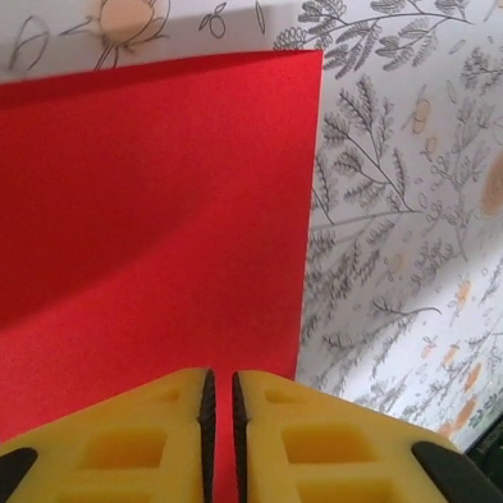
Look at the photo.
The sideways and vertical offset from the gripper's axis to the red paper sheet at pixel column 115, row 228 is 2.3 cm to the left and 2.2 cm up.
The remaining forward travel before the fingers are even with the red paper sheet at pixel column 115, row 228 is 2.3 cm.
